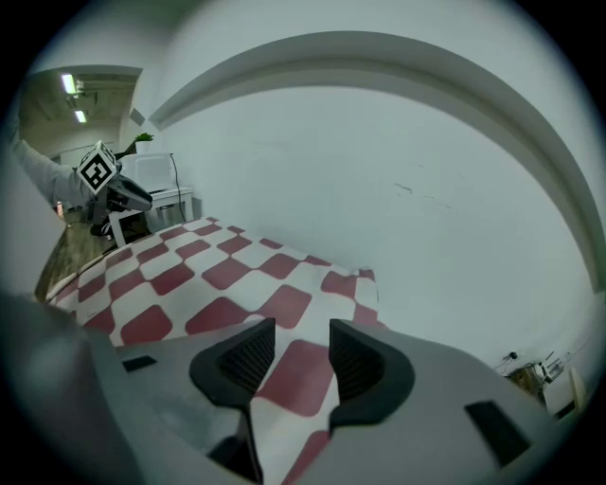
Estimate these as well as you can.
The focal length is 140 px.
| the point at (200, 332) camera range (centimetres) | 15.1 |
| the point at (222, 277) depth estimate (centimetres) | 24.6 |
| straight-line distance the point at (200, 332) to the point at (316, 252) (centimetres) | 56.5 |
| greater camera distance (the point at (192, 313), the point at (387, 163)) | point at (387, 163) |
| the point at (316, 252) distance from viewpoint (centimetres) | 67.0 |
